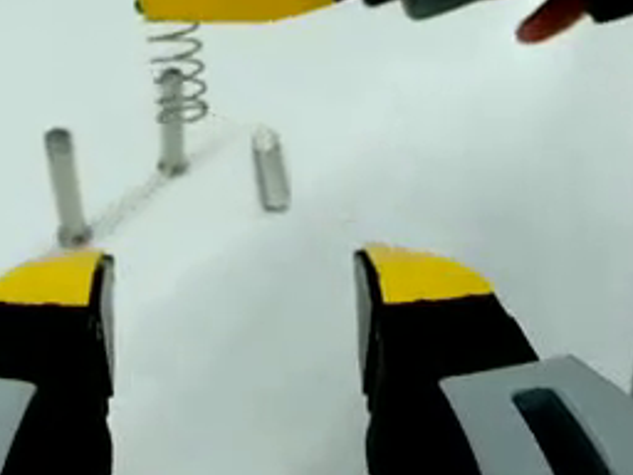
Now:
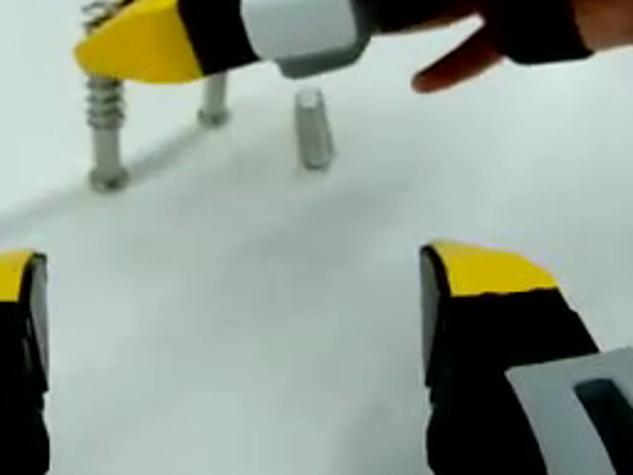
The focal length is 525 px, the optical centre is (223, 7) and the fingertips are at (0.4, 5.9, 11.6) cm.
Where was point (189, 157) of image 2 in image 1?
[151, 207]
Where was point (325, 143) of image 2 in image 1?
[282, 185]
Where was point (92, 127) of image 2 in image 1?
[55, 186]
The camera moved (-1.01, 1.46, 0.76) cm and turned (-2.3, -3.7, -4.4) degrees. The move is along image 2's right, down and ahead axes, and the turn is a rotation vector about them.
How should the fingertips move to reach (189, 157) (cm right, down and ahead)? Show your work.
Same point in image 1: (151, 207)
Lens distortion: too large to triangulate
Depth by eye ≈ 23.7 cm
Right of the camera ≈ -1.6 cm
Down from the camera ≈ 7.0 cm
From the fingertips = (right, down, depth) − fingertips = (-1.6, 7.0, 23.7) − (0.4, 5.9, 11.6) = (-2.0, 1.1, 12.1) cm
Would closing now pinch that exact spot? no
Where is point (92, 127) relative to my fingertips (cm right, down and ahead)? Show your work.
Same point in image 1: (55, 186)
Lens distortion: too large to triangulate
Depth by eye ≈ 20.1 cm
Right of the camera ≈ -5.2 cm
Down from the camera ≈ 4.8 cm
From the fingertips = (right, down, depth) − fingertips = (-5.2, 4.8, 20.1) − (0.4, 5.9, 11.6) = (-5.6, -1.1, 8.5) cm
Would closing now pinch that exact spot? no
